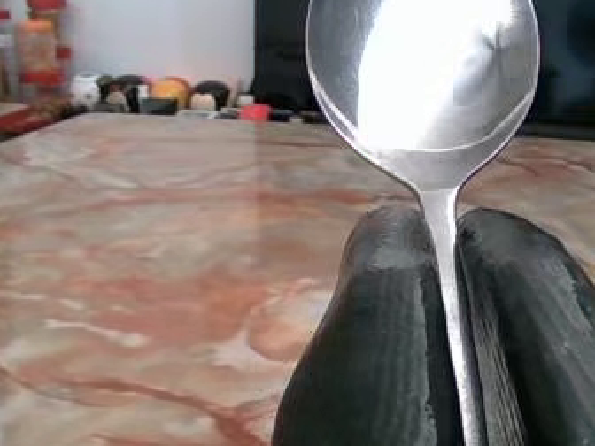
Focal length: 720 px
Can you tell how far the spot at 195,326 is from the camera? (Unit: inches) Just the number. 18.6
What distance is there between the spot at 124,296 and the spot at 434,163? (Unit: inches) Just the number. 17.0
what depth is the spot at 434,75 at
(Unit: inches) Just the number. 4.6
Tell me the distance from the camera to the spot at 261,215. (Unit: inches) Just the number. 26.9
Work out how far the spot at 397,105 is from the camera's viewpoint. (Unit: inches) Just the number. 4.6
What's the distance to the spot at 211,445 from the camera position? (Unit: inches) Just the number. 14.2
